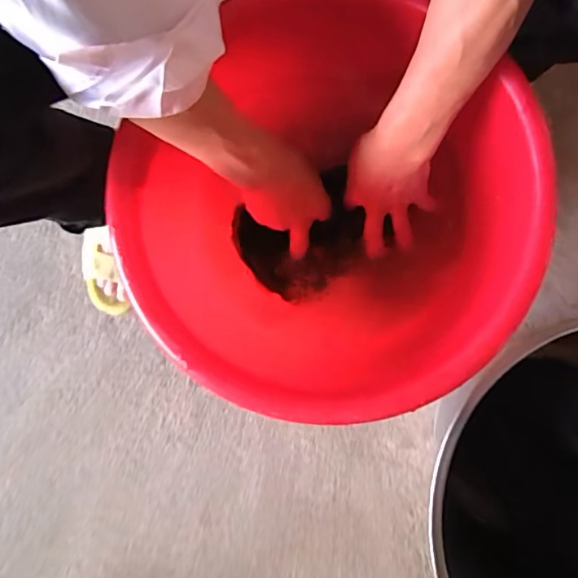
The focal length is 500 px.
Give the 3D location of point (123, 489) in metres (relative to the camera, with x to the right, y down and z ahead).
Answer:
(-0.217, 0.255, 0.772)

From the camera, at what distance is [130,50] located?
0.275 m

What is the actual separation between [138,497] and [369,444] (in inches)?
12.62

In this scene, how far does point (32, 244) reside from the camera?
2.558 ft

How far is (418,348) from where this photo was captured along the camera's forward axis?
43.6 cm

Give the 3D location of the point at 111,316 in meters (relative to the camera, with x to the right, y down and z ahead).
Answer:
(-0.249, 0.025, 0.769)

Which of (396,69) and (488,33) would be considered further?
(396,69)

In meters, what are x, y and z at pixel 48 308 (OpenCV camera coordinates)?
(-0.341, 0.013, 0.779)

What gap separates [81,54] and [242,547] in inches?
26.47

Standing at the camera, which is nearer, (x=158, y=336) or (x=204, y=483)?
(x=158, y=336)

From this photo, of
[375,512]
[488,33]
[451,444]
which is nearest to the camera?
[488,33]

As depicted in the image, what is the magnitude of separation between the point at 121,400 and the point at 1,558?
0.244 metres

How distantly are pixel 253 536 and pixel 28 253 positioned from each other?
50.9 cm

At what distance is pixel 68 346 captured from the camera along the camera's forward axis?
77.9 cm

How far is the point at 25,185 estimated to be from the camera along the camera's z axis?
0.418 m

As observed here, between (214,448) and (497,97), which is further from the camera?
(214,448)

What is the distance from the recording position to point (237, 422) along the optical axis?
752mm

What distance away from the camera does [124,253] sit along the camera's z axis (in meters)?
0.407

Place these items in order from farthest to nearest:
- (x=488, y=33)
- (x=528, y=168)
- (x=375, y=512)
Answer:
1. (x=375, y=512)
2. (x=528, y=168)
3. (x=488, y=33)

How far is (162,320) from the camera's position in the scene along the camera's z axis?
40.7 cm

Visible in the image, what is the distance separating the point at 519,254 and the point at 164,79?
28.9cm

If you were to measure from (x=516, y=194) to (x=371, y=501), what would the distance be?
49.4 cm

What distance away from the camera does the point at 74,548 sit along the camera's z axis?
77.9cm
